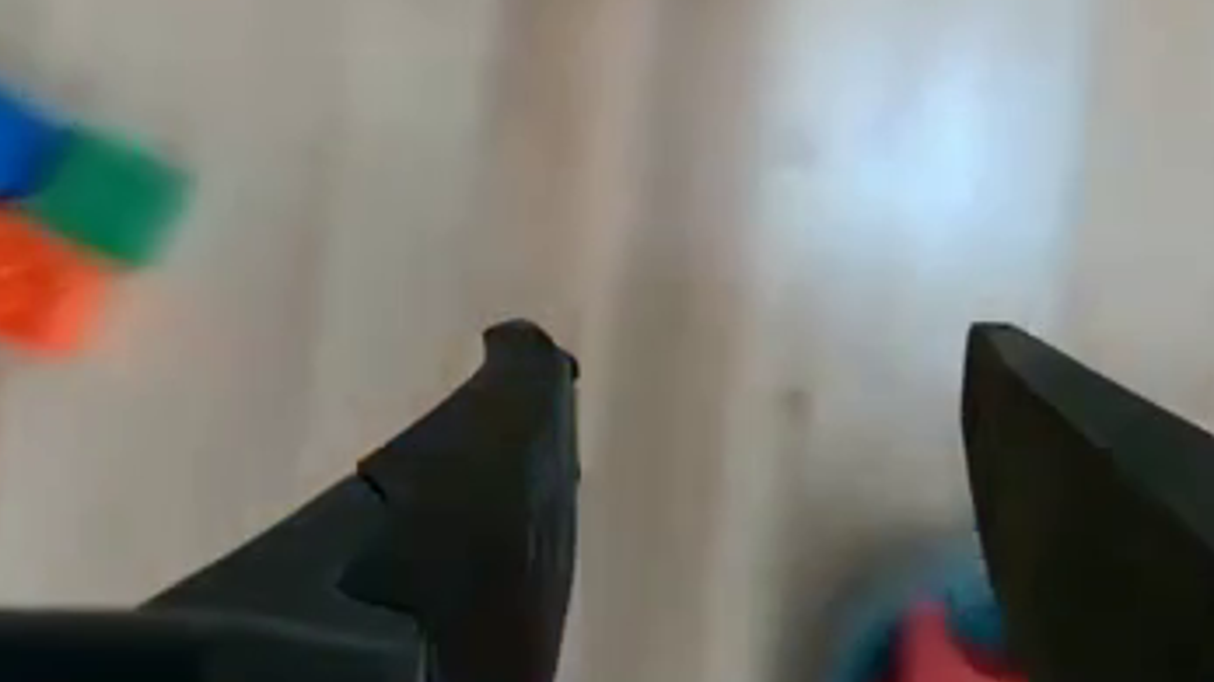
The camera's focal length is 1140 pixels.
Does the width of the green block seen at (113, 197) fall short of 20 mm? True or false?
False.

answer left or right: which way must the green block seen at (113, 197) move to be horizontally centred in the image?
right

